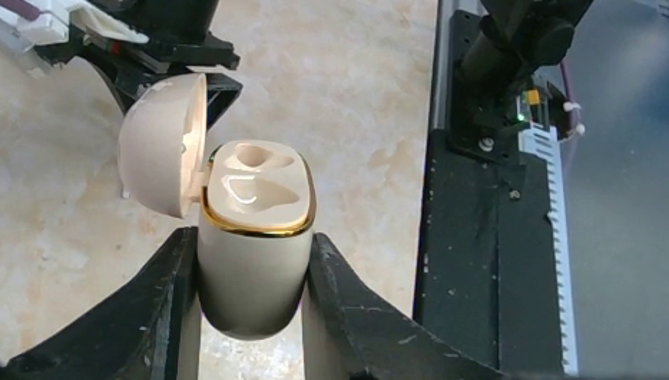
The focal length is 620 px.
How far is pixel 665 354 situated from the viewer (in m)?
0.540

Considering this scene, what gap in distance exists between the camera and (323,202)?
50.5 centimetres

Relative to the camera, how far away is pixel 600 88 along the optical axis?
0.713 meters

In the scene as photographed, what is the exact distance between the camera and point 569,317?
525 millimetres

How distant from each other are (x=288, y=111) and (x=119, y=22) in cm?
23.6

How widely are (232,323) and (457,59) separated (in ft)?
1.864

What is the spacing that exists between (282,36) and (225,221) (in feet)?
1.664

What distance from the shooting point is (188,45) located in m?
0.359

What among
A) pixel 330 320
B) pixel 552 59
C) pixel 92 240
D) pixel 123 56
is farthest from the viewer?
pixel 552 59

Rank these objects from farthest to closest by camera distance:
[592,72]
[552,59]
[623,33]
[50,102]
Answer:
1. [623,33]
2. [592,72]
3. [552,59]
4. [50,102]

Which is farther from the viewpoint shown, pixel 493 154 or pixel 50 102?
pixel 493 154

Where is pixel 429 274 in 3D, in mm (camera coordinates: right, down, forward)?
(72, 66, 502)

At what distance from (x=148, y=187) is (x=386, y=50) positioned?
1.799 feet

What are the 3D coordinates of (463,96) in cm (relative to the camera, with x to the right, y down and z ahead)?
(12.2, -9.0, 61.7)

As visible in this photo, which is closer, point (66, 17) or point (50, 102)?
point (66, 17)

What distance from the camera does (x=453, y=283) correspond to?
0.506 meters

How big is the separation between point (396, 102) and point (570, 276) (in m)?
0.212

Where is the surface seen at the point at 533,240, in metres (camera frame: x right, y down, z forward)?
(0.166, 0.042, 0.555)

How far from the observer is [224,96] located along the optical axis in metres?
0.426

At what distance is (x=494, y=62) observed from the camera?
1.932ft

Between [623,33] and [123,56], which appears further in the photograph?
[623,33]

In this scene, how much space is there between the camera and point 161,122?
10.9 cm

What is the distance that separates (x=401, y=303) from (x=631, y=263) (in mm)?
233
